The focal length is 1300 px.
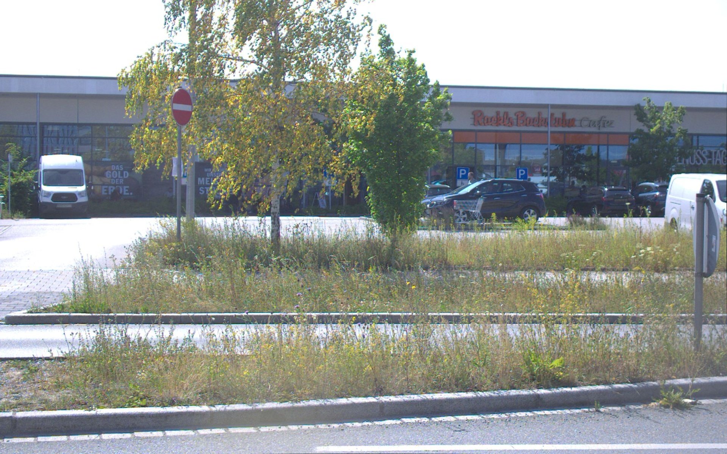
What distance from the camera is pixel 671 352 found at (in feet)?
30.8

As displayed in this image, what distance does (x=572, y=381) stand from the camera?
8.61 m

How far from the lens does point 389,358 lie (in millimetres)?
8553

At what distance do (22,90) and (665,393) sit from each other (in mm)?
55833

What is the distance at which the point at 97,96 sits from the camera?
66.0 m

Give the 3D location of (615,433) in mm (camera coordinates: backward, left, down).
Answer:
(-7733, -1519, 1250)

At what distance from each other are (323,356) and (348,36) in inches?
539

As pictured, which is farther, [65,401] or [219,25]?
[219,25]

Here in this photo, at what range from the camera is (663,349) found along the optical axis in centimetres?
881

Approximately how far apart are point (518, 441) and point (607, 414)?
1046mm

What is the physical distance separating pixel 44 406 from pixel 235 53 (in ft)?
54.1

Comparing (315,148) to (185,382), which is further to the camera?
(315,148)

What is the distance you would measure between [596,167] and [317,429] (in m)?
71.1

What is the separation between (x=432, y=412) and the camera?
7925 mm

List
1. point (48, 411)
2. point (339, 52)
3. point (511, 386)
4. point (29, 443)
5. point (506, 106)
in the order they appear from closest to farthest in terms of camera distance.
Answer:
point (29, 443) → point (48, 411) → point (511, 386) → point (339, 52) → point (506, 106)

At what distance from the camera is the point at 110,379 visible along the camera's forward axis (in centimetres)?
845

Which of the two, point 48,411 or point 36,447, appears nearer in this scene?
point 36,447

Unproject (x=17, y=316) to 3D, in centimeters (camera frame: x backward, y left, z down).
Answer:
(-1393, 369, 101)

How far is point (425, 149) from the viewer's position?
27.4m

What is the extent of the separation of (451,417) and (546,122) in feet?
210

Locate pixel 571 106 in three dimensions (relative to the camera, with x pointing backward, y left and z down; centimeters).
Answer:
(-7086, -1151, -632)

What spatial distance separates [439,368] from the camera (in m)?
8.57

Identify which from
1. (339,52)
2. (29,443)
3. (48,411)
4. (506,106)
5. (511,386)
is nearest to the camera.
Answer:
(29,443)
